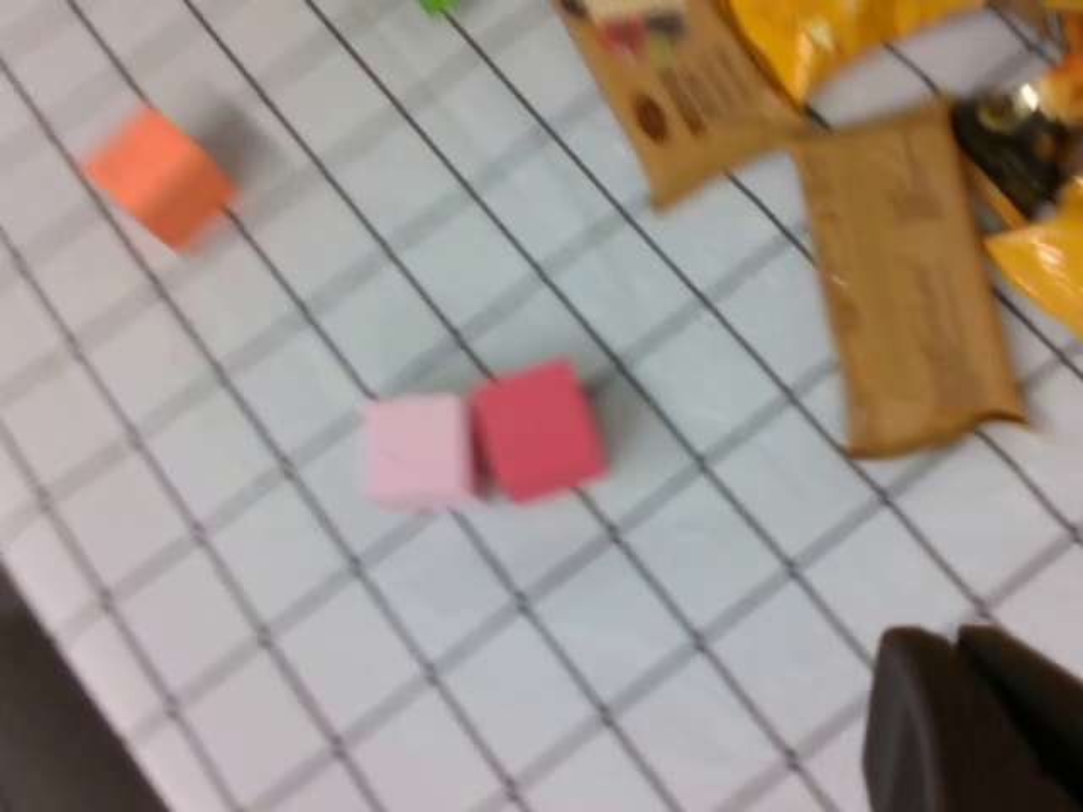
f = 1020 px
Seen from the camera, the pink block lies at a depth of 34.4 cm.
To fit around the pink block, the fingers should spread 3.8 cm.
